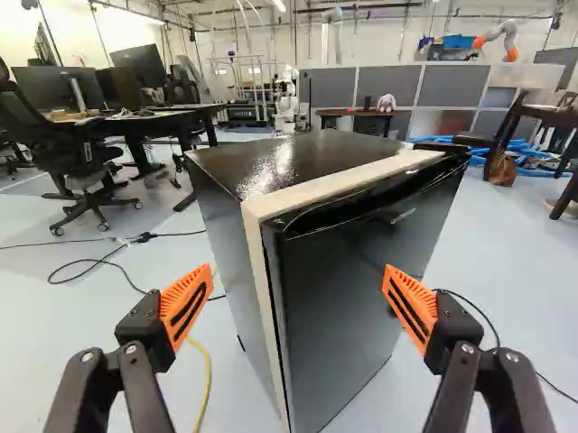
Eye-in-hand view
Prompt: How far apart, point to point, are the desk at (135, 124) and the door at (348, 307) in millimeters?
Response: roughly 1897 mm

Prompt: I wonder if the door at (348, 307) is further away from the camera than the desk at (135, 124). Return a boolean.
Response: false

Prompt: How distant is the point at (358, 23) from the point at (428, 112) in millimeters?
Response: roughly 5094 mm

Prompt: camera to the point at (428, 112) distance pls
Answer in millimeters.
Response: roughly 3148 mm

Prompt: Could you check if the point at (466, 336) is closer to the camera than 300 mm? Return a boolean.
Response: true

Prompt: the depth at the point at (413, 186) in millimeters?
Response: roughly 353 mm

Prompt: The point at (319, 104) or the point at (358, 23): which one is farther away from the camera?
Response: the point at (358, 23)

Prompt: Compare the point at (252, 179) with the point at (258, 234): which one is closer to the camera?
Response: the point at (258, 234)

